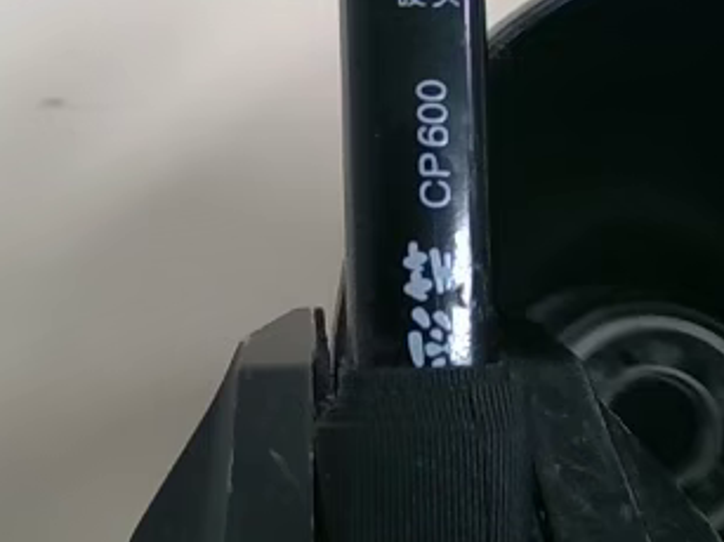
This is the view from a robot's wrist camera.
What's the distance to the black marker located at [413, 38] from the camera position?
77 millimeters
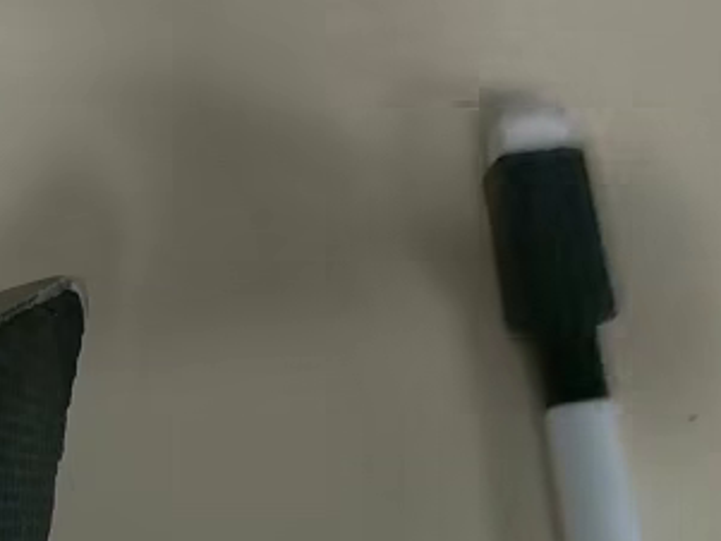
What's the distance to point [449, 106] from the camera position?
128 millimeters
